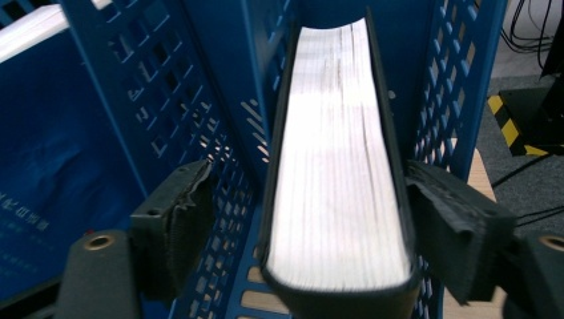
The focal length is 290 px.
From the camera, how far is the book at pixel 335,152? Answer in centimeters. No need to be exact. Leave out the unit.
=> 10
From the camera's viewpoint, is the spot at 63,189 closer in than the spot at 548,277?
=> No
How far is the spot at 375,200 from me, looking through this camera? Answer in centimeters. No need to be exact. Leave out the unit.
=> 7
